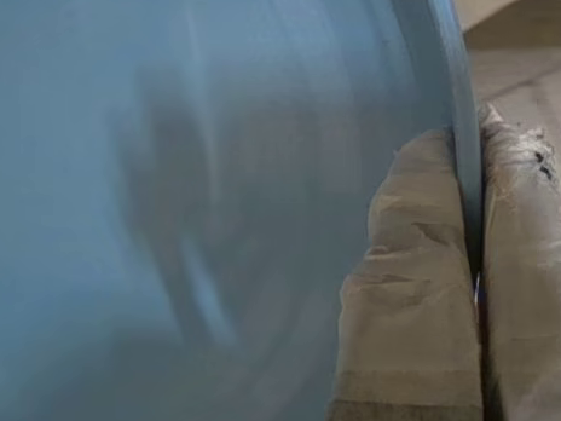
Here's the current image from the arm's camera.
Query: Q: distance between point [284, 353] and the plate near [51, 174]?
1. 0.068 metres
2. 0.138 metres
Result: 1
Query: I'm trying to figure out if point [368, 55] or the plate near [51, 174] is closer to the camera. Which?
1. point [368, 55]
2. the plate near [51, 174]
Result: 1
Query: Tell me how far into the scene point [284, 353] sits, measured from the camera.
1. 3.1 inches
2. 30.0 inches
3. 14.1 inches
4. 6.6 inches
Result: 4
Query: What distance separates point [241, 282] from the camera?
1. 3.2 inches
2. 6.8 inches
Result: 2
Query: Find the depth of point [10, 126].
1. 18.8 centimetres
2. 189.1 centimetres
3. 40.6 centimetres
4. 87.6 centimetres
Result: 1
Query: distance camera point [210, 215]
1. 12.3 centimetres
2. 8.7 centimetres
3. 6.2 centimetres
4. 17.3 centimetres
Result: 4
